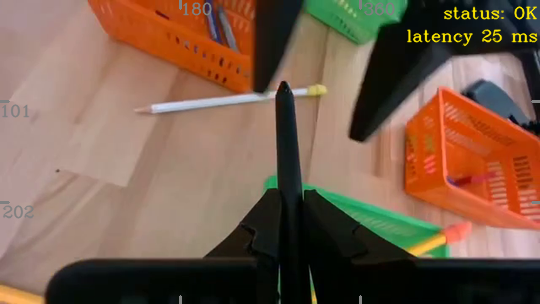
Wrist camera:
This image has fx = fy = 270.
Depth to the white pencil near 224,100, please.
About 9.4 in
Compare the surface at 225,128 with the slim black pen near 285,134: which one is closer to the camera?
The slim black pen near 285,134
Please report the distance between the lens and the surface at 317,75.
About 11.7 in
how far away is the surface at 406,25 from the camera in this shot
About 5.2 in
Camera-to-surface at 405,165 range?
About 11.7 in
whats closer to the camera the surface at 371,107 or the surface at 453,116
The surface at 371,107
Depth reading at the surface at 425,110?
About 11.3 in
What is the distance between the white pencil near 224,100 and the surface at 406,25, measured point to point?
About 6.0 in
